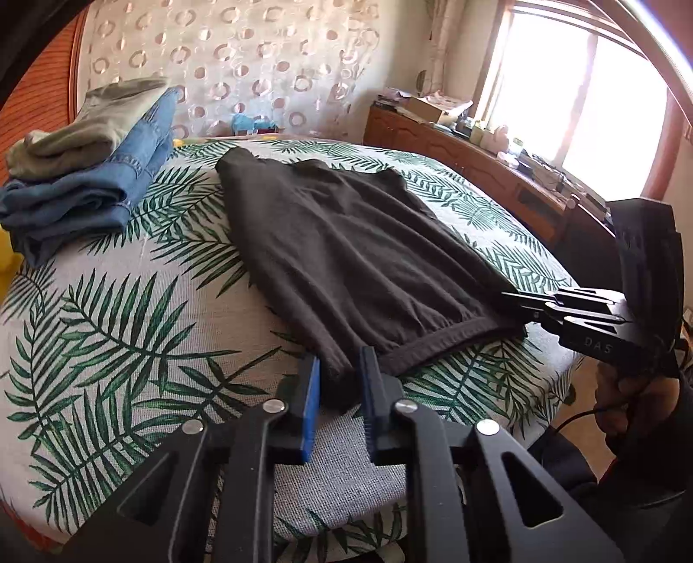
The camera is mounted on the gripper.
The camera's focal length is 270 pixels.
Question: camera distance: point [527, 396] less than point [497, 114]?
1: Yes
2: No
Answer: 1

Question: farther from camera: point [134, 202] or point [478, 200]?
1: point [134, 202]
2: point [478, 200]
Answer: 2

Question: Which one is more in the foreground, point [483, 247] or point [341, 60]?
1: point [341, 60]
2: point [483, 247]
Answer: 2

Question: Estimate the distance from the camera to point [310, 200].
1: 210 mm
2: 435 mm
Answer: 1

Question: Not the pixel distance, the real one: how far is point [310, 200] from point [527, 396]?
1: 467 mm
2: 220 mm
Answer: 2

Question: If you stretched a string from point [134, 202] straight to point [497, 114], how long would it be?
1: 7608 mm
2: 4053 mm
3: 1150 mm
4: 2159 mm
Answer: 4

